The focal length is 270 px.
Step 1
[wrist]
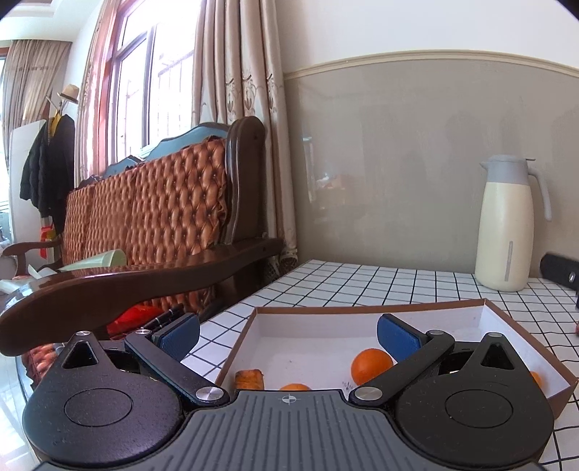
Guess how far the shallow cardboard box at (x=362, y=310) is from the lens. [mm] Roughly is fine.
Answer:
Approx. 332 mm.
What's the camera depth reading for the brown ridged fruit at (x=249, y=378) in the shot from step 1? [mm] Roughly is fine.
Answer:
Approx. 228 mm.
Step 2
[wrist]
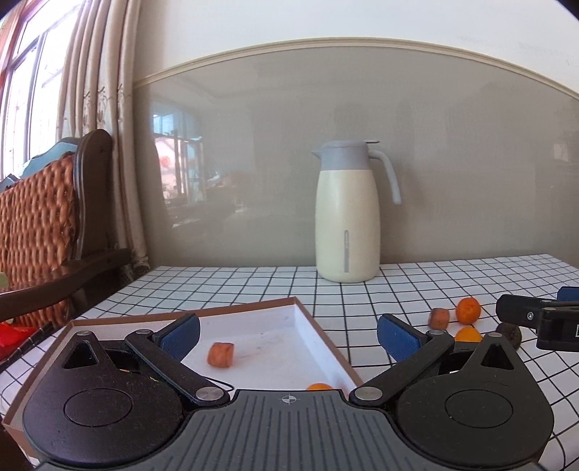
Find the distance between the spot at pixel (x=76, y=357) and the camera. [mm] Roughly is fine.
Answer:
Approx. 67 mm.
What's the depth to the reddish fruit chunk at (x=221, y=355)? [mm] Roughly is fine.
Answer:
Approx. 274 mm.
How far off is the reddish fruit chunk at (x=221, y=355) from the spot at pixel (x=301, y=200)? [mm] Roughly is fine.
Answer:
Approx. 435 mm.
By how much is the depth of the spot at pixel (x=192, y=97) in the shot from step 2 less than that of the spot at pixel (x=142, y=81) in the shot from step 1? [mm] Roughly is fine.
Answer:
568 mm.
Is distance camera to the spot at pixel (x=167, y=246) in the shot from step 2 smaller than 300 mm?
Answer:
No.
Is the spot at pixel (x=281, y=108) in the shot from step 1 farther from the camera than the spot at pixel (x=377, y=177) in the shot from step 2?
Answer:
Yes.
